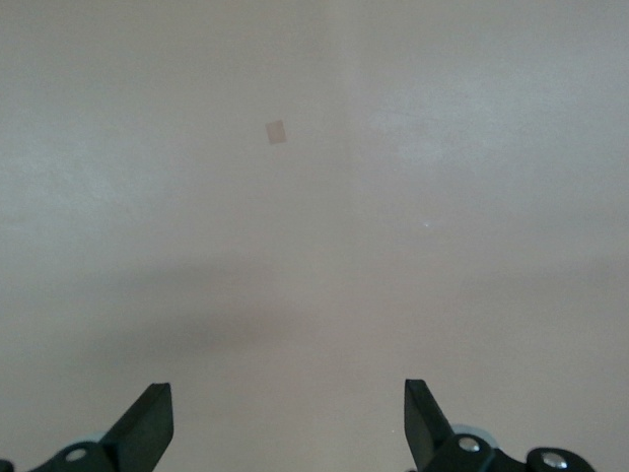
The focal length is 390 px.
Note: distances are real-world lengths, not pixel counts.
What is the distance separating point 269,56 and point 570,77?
1.342 ft

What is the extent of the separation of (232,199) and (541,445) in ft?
1.963

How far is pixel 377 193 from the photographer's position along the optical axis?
549 millimetres

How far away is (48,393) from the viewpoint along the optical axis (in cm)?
58.2

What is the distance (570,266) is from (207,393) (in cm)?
56.5

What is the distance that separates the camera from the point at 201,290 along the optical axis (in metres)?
0.565

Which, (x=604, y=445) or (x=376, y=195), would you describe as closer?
(x=376, y=195)

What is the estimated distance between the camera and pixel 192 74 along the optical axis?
0.528 meters

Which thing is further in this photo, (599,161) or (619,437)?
(619,437)

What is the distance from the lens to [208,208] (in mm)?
550

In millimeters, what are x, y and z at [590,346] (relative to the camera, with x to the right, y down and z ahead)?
(412, 165, 578)

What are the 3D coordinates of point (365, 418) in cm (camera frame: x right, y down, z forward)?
(7.8, 27.7, 59.1)

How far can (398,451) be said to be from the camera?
1.963ft

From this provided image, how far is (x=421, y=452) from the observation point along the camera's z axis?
0.417 ft

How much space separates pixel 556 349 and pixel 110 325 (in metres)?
0.660

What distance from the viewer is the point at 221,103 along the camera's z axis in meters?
0.533

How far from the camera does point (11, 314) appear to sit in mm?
566

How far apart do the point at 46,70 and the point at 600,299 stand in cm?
84.1

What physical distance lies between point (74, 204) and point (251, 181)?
9.86 inches

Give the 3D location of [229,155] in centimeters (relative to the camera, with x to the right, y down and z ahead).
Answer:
(-11.6, -11.0, 54.2)

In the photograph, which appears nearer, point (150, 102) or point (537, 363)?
point (150, 102)
